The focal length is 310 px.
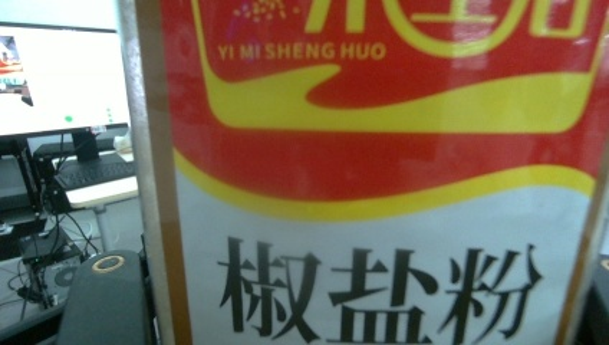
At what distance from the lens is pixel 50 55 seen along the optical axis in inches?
41.07

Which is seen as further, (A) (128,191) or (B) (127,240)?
(B) (127,240)

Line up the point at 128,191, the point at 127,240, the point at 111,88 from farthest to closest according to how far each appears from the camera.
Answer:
the point at 127,240 > the point at 111,88 > the point at 128,191

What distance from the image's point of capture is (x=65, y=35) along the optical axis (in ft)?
3.475

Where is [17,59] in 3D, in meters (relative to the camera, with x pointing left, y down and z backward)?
(0.923, -0.365, -0.998)

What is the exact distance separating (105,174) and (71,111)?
0.256 meters

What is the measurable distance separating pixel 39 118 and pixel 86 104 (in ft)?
0.485

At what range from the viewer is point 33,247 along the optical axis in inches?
46.79

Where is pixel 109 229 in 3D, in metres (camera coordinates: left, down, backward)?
(0.860, 0.248, -1.366)

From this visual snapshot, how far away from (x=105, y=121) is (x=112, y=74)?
0.589 feet

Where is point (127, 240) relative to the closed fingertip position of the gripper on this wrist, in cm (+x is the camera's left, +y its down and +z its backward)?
(82.9, 30.4, -131.6)

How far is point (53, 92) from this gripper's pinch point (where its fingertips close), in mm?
1323

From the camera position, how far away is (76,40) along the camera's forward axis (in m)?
1.079

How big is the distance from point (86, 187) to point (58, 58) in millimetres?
460

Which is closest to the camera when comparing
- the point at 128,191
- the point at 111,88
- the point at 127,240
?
the point at 128,191

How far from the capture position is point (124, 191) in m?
0.996

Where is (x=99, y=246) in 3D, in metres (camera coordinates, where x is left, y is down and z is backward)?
(0.895, 0.320, -1.351)

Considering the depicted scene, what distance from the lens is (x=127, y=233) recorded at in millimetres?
1421

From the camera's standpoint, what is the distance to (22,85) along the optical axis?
3.325 ft

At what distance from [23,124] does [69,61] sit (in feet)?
0.853

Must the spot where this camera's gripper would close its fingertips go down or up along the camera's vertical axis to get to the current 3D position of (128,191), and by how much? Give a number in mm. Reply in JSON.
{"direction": "down", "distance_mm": 53}

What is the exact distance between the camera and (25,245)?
1206mm

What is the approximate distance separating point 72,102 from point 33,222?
1.406 m

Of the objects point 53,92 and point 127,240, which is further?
point 127,240

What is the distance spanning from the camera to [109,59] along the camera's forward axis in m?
1.147
